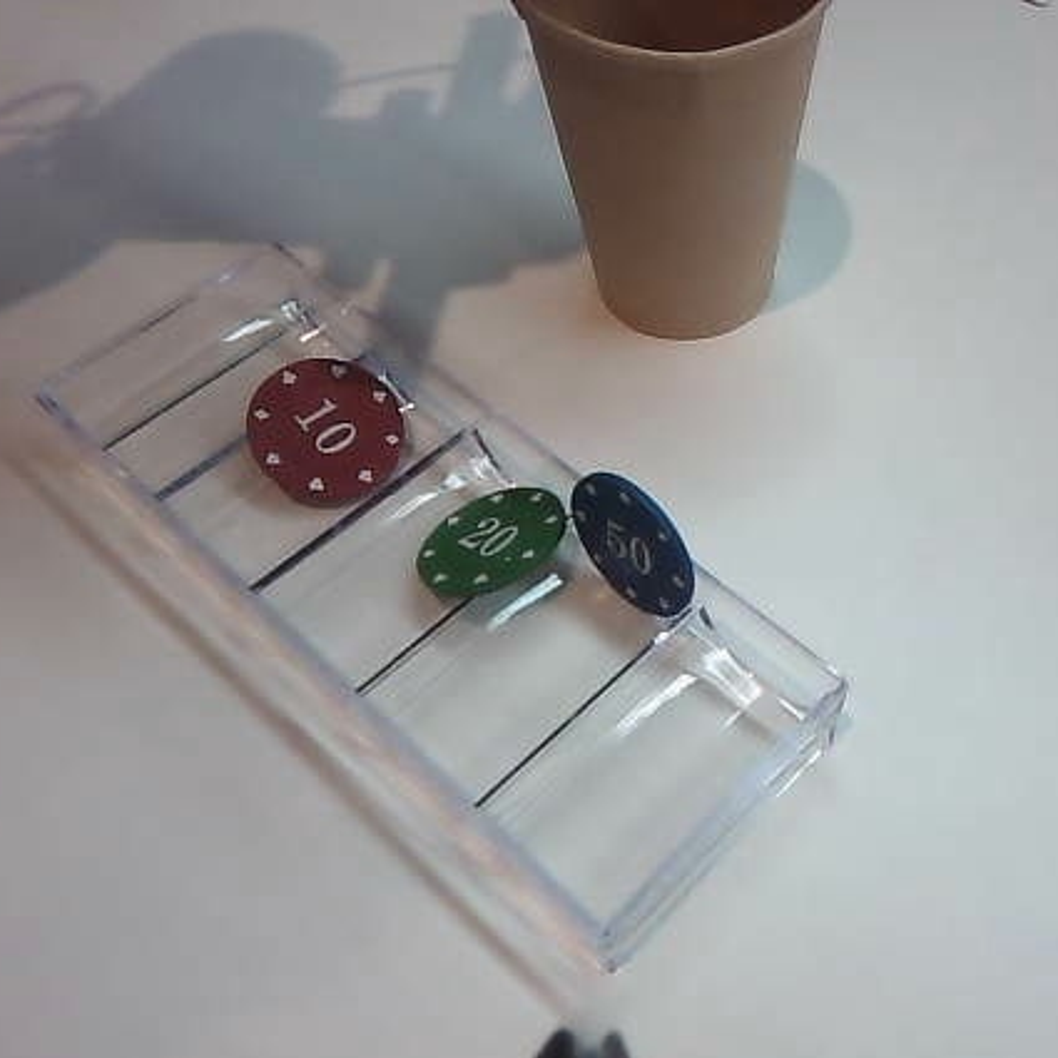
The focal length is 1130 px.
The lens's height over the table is 238 mm.
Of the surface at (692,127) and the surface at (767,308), the surface at (692,127) is higher.
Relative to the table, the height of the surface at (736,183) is 53 mm.
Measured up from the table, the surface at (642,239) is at 36 mm.
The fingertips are 138 mm off the table.
